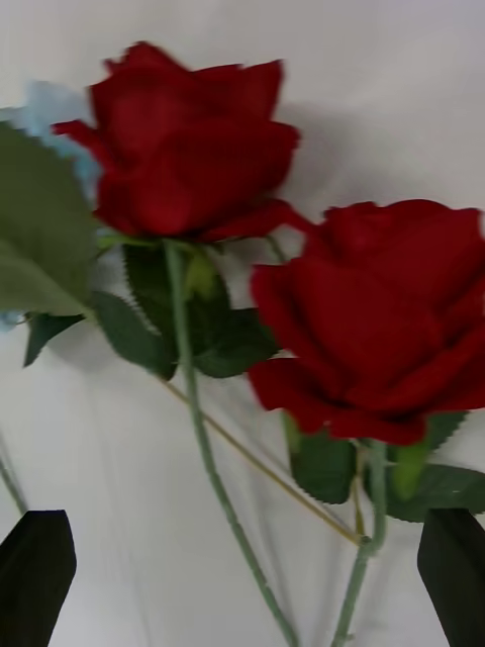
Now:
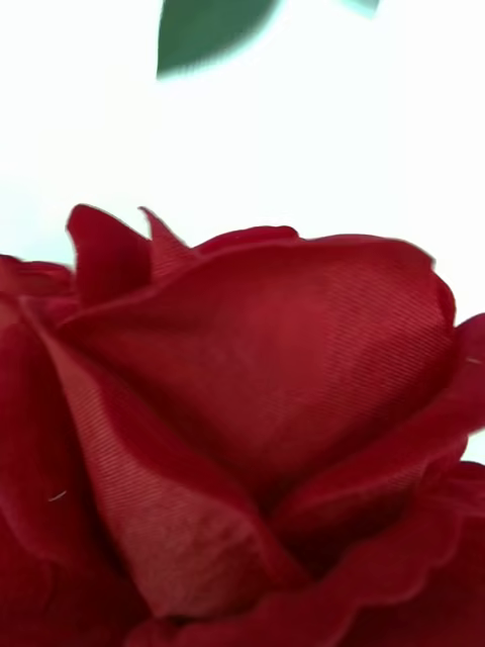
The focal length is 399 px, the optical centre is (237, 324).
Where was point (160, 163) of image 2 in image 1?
out of view
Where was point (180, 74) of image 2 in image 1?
out of view
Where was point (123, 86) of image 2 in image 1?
out of view
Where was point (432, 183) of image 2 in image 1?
out of view
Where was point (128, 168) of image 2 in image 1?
out of view
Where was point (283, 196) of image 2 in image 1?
out of view
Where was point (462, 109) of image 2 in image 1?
out of view
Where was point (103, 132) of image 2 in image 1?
out of view
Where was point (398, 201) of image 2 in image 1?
out of view
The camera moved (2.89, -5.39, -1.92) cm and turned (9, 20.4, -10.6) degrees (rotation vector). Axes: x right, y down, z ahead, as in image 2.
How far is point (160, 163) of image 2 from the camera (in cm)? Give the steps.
Match in image 1: out of view, so can't triangulate
Depth by eye: about 18.6 cm
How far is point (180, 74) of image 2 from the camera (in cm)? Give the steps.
Match in image 1: out of view, so can't triangulate
Depth by eye: about 18.2 cm
